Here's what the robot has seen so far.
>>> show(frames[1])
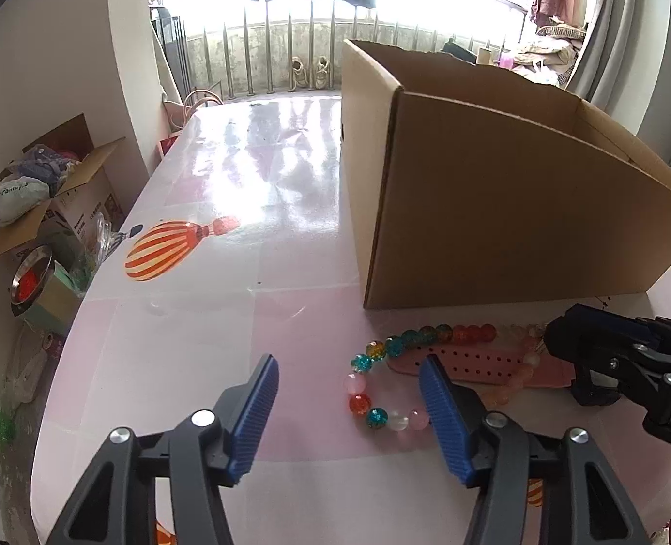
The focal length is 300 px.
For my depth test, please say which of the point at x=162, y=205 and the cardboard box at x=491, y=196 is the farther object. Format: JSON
{"result": "point at x=162, y=205"}

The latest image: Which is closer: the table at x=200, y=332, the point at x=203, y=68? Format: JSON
{"result": "table at x=200, y=332"}

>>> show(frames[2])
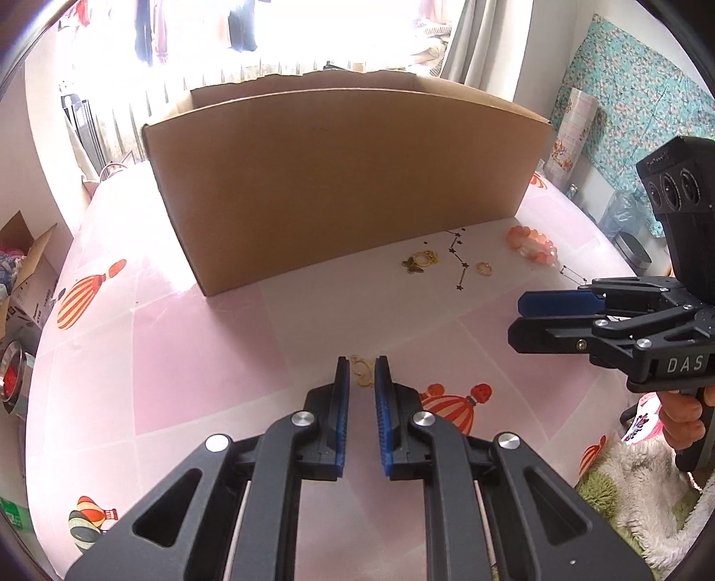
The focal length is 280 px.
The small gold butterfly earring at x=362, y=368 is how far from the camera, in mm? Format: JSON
{"result_mm": 141}

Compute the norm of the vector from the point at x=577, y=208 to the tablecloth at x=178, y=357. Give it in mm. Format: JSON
{"result_mm": 533}

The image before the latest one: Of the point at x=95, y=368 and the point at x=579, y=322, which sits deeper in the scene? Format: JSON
{"result": "point at x=95, y=368"}

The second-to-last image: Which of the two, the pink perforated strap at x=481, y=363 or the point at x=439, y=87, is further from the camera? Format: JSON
{"result": "point at x=439, y=87"}

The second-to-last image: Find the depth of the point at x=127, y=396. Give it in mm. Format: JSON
{"result_mm": 124}

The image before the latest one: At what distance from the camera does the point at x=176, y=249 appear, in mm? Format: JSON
{"result_mm": 196}

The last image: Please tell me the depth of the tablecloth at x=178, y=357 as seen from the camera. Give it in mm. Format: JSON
{"result_mm": 135}

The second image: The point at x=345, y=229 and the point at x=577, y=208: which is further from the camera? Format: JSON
{"result": "point at x=577, y=208"}

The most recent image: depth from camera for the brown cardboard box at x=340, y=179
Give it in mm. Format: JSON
{"result_mm": 142}

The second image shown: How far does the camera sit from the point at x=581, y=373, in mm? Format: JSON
{"result_mm": 141}

